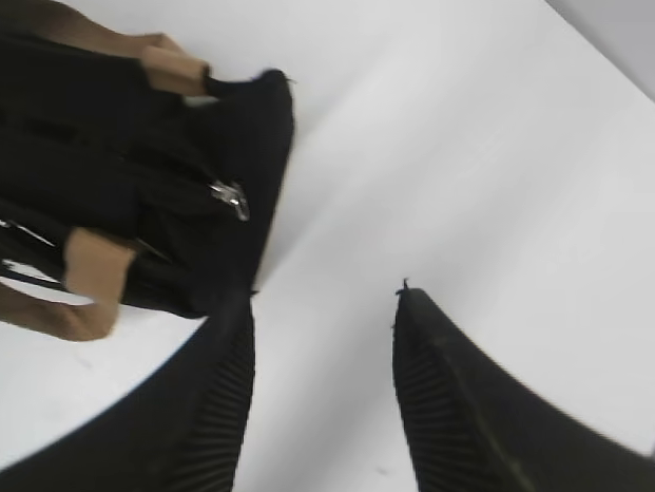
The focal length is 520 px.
how far is point 639,20 from the point at 232,197 in real life
Roughly is fine. Spell it out.
=> Thirty-four centimetres.
Which is the closer of the two, point 15,351 or point 59,102?
=> Point 59,102.
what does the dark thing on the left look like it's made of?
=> some kind of fabric
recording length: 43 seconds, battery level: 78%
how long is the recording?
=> the recording is 43 seconds long.
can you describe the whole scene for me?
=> a black bag with tan straps and a small silvery metal piece lies at the upper left on a plain white surface. two dark gripper fingers reach in from the bottom, with nothing held between them. most of the surface to the right is empty.
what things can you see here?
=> black bag with tan straps, white surface, two gripper fingers
